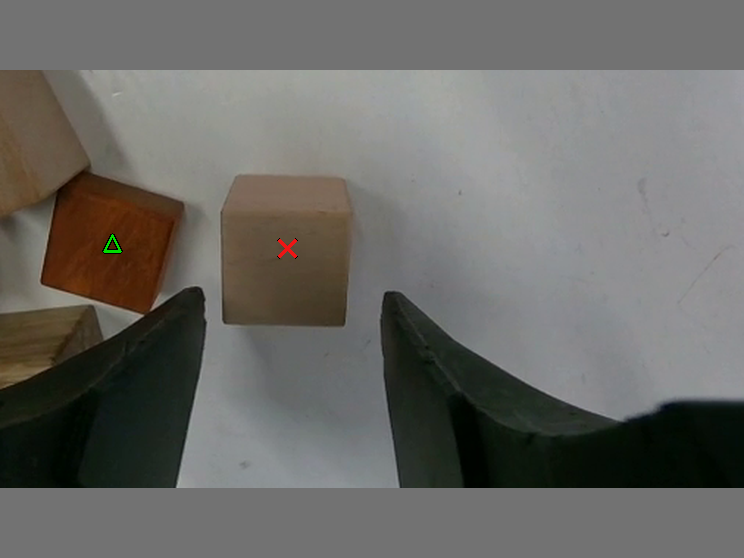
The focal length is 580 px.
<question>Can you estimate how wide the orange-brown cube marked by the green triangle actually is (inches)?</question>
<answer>1.2 in.</answer>
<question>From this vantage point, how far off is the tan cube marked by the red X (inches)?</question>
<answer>5.1 in.</answer>
